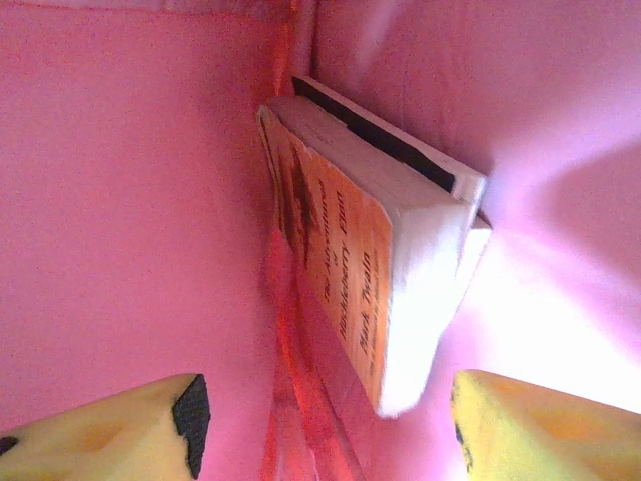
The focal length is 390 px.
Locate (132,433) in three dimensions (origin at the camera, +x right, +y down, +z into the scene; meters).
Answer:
(-0.031, 0.032, 0.064)

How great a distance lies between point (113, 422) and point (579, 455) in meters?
0.076

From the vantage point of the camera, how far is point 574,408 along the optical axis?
7.0 cm

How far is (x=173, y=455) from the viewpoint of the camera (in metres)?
0.074

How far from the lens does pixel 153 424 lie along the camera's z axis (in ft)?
0.218

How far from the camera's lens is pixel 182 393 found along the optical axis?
0.079 m

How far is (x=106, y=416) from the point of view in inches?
2.78

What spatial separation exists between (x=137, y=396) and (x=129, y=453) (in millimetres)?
20

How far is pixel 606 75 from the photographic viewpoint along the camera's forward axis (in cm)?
9.7

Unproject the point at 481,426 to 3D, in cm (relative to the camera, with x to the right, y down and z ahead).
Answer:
(3.1, 3.7, 7.7)

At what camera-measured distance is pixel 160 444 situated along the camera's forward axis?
6.8 centimetres

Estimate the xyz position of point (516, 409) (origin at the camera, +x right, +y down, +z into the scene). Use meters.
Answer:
(0.034, 0.030, 0.069)

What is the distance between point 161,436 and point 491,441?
60mm

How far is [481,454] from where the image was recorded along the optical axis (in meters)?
0.078

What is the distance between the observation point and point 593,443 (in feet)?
0.197
